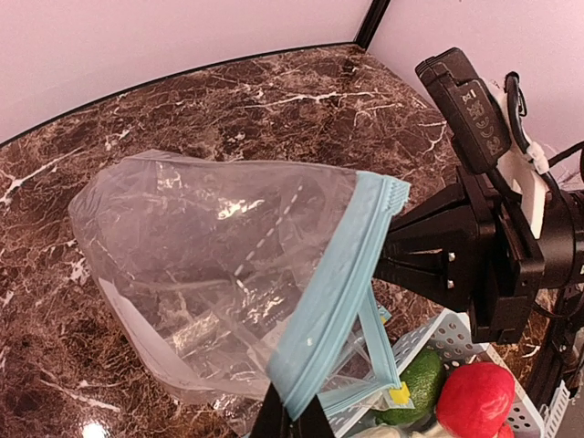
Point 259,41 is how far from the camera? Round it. Estimated at 0.53 m.
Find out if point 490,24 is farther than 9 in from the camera yes
